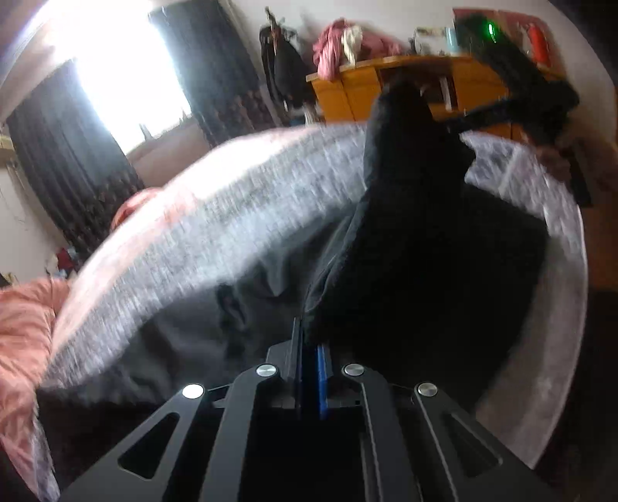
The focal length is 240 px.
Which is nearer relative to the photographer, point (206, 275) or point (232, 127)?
point (206, 275)

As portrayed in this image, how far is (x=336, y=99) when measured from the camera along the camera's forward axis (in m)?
2.023

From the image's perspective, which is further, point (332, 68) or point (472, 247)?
point (332, 68)

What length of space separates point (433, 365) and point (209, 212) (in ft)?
1.628

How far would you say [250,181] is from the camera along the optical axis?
0.530m

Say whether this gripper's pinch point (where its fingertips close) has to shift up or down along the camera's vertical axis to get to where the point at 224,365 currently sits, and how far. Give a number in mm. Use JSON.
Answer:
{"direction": "down", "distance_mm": 37}

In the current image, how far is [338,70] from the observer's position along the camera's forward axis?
171.5cm

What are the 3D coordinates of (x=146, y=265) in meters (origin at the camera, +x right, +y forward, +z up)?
(-0.353, 0.430, -0.006)

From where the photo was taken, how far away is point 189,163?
286.3 centimetres

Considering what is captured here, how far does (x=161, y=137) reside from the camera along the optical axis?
2454 millimetres

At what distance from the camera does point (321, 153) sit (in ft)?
1.686

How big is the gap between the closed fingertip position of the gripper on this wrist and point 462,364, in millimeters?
117

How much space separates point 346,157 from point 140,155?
10.607ft

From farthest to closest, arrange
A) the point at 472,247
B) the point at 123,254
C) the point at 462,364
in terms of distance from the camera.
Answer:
the point at 123,254 > the point at 472,247 > the point at 462,364

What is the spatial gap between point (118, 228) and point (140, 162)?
2172 mm

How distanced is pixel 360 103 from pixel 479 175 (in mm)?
2097

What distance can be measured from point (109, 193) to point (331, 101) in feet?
9.673

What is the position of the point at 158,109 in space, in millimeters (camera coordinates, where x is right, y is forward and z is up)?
(-2071, 2266, 2113)

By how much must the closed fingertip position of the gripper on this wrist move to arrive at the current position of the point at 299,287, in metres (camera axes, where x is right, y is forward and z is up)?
(-0.008, 0.079, 0.013)

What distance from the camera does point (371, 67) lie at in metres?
1.457

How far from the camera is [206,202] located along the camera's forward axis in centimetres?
55.5

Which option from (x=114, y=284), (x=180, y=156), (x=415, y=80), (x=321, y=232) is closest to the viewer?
(x=321, y=232)

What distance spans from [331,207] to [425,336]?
218mm

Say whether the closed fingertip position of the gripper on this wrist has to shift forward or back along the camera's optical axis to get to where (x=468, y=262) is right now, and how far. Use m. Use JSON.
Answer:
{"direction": "forward", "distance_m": 0.056}

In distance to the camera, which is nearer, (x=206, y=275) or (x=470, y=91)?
(x=206, y=275)

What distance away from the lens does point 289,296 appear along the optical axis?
0.660ft

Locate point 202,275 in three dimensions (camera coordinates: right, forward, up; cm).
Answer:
(-15.3, 31.9, -1.8)
